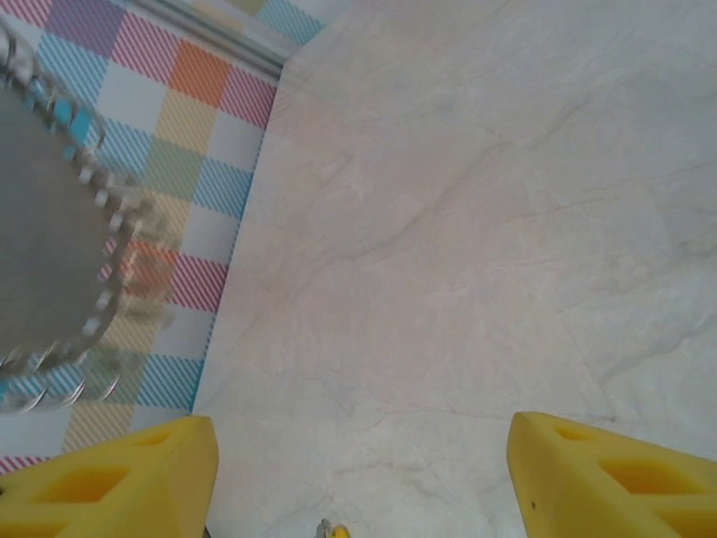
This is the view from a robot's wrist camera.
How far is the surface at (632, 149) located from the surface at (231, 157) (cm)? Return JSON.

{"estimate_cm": 68.6}

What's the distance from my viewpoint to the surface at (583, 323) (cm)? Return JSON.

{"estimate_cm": 22.2}

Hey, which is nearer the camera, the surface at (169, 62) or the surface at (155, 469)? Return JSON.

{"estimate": "surface at (155, 469)"}

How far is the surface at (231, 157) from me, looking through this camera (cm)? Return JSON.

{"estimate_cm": 79.0}

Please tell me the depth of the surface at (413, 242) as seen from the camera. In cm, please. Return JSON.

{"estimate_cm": 35.0}

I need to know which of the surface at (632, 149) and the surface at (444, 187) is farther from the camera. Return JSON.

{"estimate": "surface at (444, 187)"}

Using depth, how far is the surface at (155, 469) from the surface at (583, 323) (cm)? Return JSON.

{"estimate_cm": 21.4}

